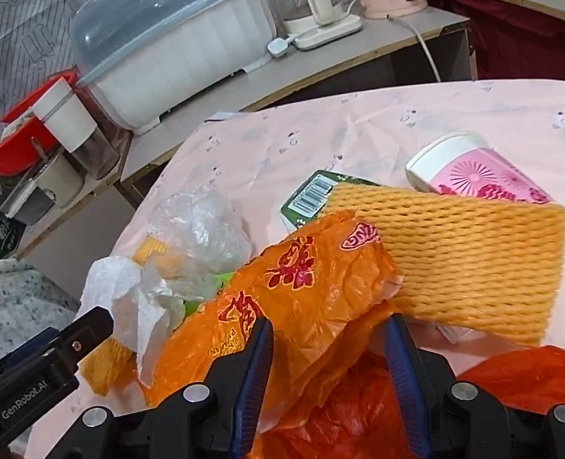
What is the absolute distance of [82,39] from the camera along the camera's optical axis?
53.5cm

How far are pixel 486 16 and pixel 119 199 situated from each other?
0.802 metres

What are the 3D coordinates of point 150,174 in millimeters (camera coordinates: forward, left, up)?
(584, 235, 96)

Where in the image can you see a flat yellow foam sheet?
[473,256]

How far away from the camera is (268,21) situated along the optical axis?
59.1 cm

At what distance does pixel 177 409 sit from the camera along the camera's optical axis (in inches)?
2.83

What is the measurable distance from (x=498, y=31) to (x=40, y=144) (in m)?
0.907

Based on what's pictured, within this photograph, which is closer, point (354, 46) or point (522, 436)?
point (522, 436)

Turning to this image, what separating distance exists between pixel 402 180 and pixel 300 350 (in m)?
0.188

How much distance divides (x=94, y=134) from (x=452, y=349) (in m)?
0.651

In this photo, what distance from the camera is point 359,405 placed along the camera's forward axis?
12.4 cm

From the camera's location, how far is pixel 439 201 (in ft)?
0.542

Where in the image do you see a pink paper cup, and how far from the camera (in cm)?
(479, 177), 17.1 cm

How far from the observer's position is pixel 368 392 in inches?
5.06

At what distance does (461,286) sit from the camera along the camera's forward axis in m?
0.137

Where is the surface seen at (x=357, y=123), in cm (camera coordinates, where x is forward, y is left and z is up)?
(34.1, -7.4, 10.8)

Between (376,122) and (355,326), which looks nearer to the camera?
(355,326)

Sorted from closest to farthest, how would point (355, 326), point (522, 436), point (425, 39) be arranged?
point (522, 436) → point (355, 326) → point (425, 39)

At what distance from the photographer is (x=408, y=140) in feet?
0.955

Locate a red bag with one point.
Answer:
(524, 386)

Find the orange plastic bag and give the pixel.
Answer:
(304, 296)
